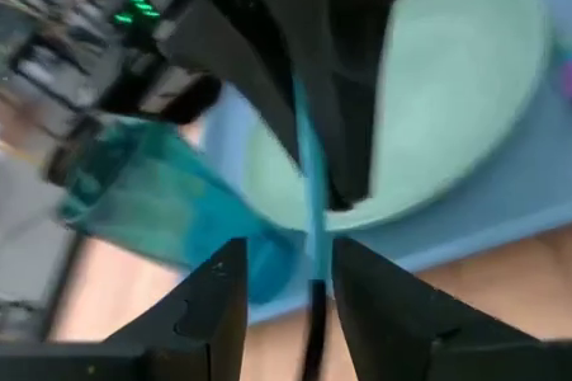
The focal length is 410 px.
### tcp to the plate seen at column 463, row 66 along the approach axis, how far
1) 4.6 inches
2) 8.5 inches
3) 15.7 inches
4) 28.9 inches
2)

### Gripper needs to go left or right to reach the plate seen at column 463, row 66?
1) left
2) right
2)

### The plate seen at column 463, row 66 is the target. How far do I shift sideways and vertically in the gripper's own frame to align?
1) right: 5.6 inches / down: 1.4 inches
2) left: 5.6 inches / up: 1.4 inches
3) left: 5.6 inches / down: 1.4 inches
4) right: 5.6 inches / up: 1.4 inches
4)

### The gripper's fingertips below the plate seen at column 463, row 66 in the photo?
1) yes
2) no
1)

